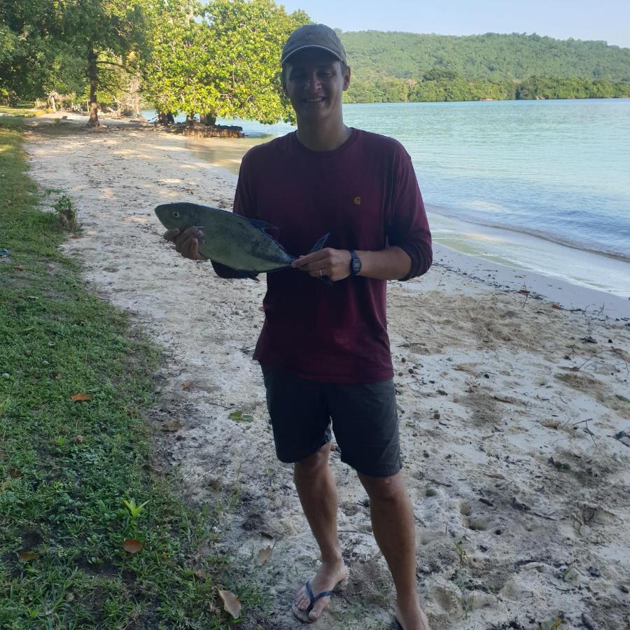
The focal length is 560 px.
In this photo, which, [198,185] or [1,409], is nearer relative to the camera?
[1,409]

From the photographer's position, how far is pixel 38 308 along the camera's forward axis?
4.93 metres

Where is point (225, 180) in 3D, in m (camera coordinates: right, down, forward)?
(-2.66, -3.96, 16.64)

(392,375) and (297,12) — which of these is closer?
(392,375)

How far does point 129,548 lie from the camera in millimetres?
2521

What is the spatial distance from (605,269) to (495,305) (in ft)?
15.5

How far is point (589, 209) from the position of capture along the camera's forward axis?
1642cm

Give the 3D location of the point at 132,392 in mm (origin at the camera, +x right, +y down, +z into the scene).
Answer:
(-1268, 538, 3914)

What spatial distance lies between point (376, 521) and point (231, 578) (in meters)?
0.80

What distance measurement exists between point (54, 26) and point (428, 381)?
25.0 m

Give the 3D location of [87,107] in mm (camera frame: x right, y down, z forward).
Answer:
(-24571, -22450, 60906)

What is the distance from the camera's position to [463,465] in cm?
352

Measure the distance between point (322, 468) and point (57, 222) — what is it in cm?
703

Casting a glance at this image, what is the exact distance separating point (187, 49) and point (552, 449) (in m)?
36.8

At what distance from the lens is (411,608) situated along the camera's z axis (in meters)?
2.26

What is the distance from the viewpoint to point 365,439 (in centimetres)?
202

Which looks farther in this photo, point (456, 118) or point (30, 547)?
point (456, 118)

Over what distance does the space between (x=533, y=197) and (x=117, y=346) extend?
661 inches

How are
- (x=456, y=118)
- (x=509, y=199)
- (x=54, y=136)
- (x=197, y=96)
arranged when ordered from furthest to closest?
1. (x=456, y=118)
2. (x=197, y=96)
3. (x=54, y=136)
4. (x=509, y=199)

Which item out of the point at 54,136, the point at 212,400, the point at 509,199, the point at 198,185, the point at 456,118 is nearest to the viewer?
the point at 212,400

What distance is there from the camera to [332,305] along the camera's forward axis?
201cm

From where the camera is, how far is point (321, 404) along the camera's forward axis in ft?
6.92

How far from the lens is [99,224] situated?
873 cm
